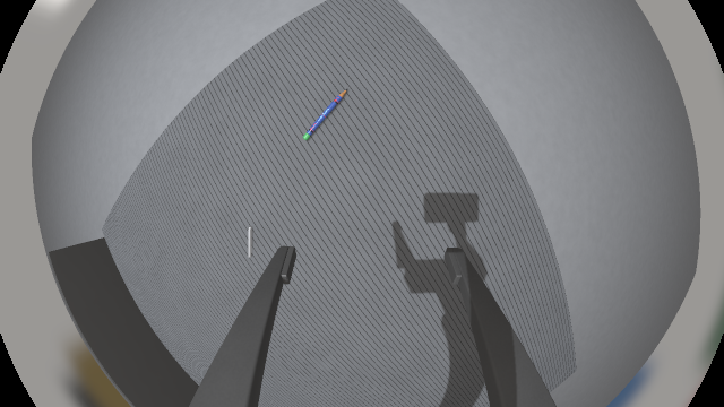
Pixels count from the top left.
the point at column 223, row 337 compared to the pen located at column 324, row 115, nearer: The pen located at column 324, row 115
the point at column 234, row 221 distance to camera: 33.3 cm
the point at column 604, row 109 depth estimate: 88.1 cm
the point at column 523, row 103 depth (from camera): 91.6 cm
